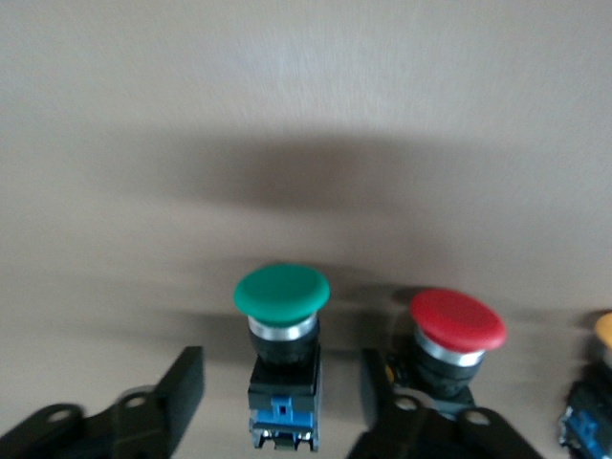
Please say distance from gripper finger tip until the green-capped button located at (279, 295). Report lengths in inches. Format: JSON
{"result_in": 1.5}

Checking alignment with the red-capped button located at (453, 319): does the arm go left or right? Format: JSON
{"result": "right"}

